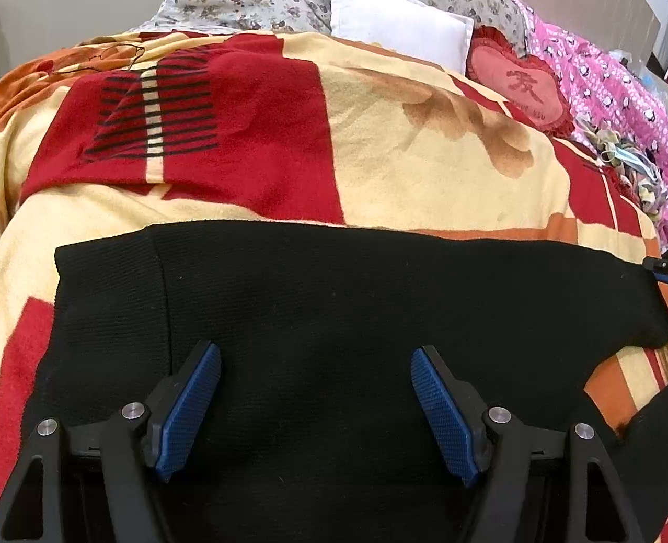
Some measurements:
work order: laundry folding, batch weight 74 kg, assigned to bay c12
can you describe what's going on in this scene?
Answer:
two gripper fingers with blue pads are held over a piece of black fabric spread out on a colorful red, yellow and orange blanket. behind it there's a white pillow, a red cushion and some bright pink patterned fabric. it looks like the gripper may be about to handle the black cloth.
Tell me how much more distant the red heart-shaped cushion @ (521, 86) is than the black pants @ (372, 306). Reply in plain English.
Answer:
Taking the black pants @ (372, 306) as the reference, the red heart-shaped cushion @ (521, 86) is farther away by 54 centimeters.
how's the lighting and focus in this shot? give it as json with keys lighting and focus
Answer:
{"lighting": "bright and fairly even", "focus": "mostly sharp"}
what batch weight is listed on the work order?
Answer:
the batch weight listed is 74 kg.
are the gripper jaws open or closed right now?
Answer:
open, with nothing between them
